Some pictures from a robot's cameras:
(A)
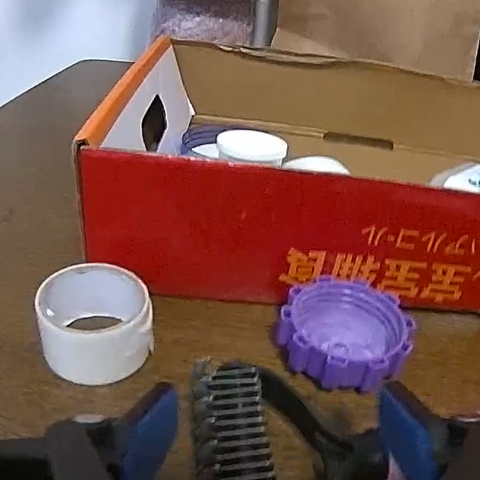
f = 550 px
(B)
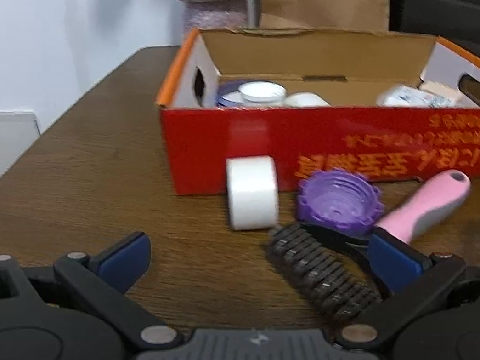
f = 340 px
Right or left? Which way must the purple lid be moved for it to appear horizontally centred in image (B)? left
